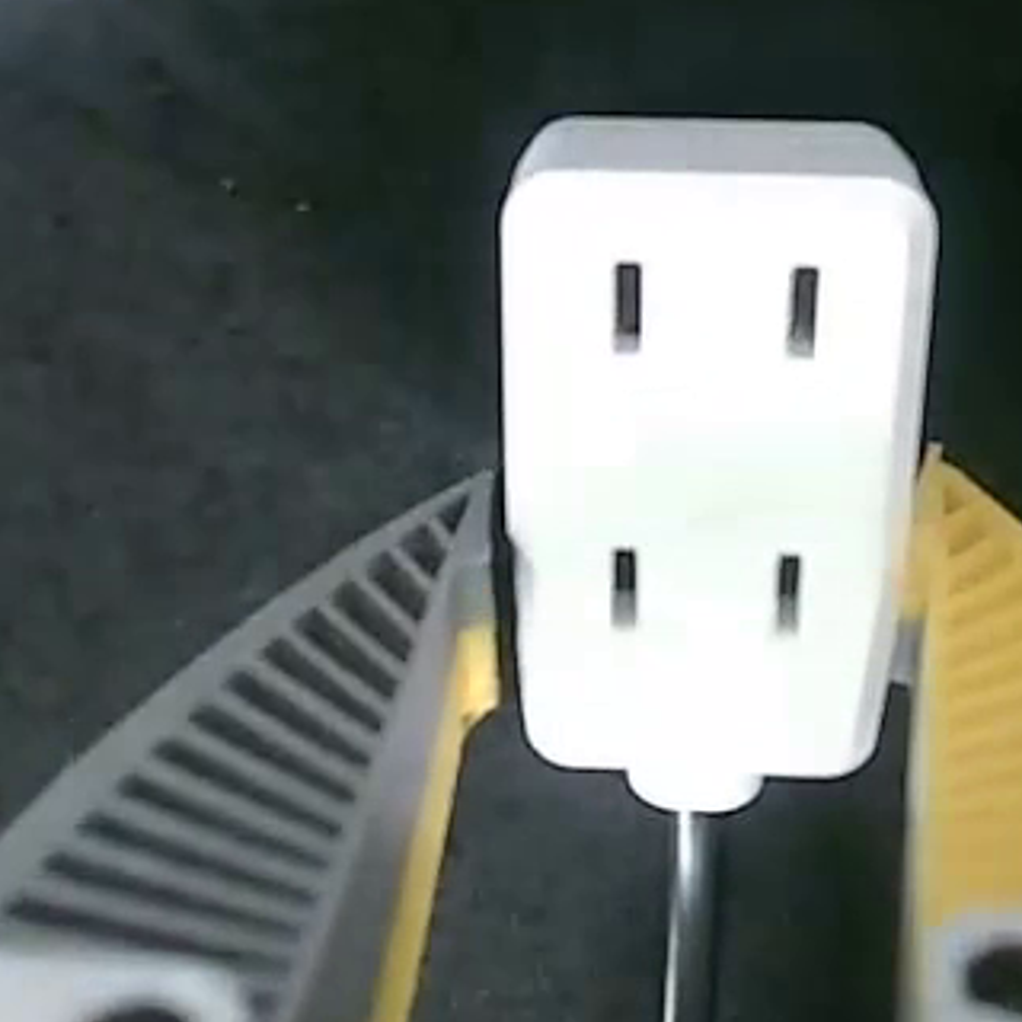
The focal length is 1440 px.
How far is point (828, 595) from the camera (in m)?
0.111
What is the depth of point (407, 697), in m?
0.098
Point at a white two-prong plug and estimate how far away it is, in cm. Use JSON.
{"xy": [716, 282], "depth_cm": 10.2}
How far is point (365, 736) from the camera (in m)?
0.094
